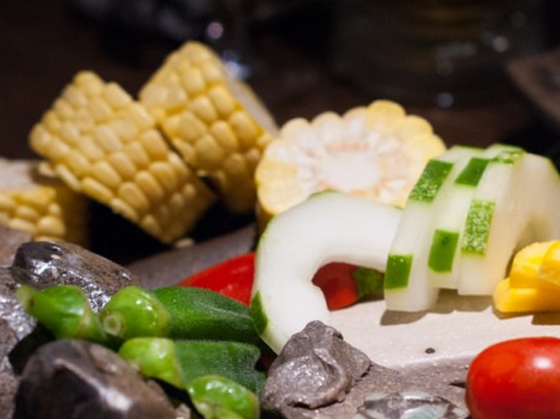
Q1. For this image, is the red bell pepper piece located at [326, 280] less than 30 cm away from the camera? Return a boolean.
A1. False

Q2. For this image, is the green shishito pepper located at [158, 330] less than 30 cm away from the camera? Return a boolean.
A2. False

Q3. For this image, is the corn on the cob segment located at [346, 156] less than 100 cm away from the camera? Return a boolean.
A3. True

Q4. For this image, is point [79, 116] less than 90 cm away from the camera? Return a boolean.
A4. True

